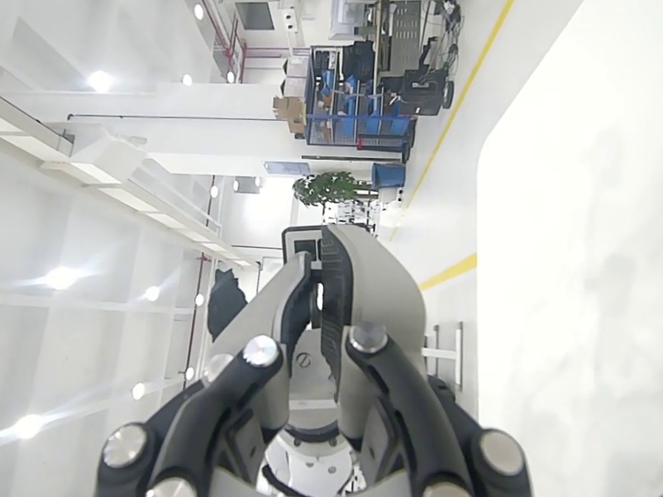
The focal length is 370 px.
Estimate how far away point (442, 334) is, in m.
3.202
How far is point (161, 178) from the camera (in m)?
6.608
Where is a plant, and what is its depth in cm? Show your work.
Location: (323, 188)
Endpoints: (294, 193), (356, 183)
Span in pixels = sqrt((356 - 294)^2 + (193 - 183)^2) = 63 px
Real span ≈ 105.4 cm
Distance = focal length * real span / span in pixels = 370 * 105.4 / 63 = 619.0 cm
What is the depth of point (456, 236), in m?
3.011
